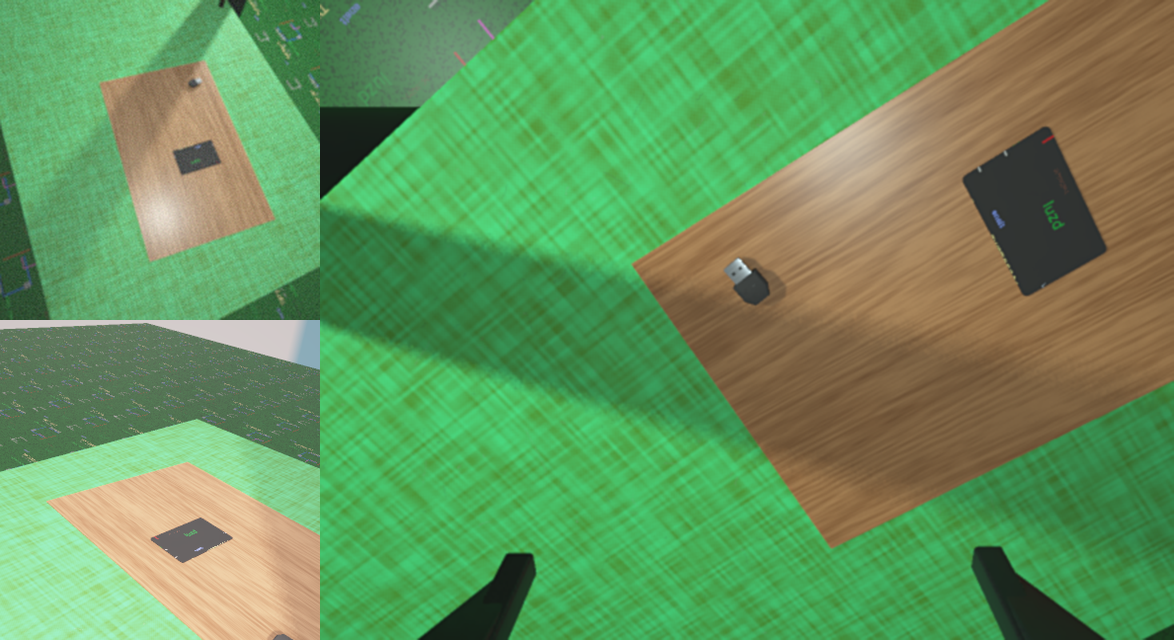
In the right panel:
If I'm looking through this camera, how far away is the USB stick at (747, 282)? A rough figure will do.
Approximately 369 mm.
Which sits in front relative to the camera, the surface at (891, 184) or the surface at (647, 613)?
The closer one is the surface at (891, 184).
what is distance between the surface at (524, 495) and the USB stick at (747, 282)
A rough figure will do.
Approximately 221 mm.
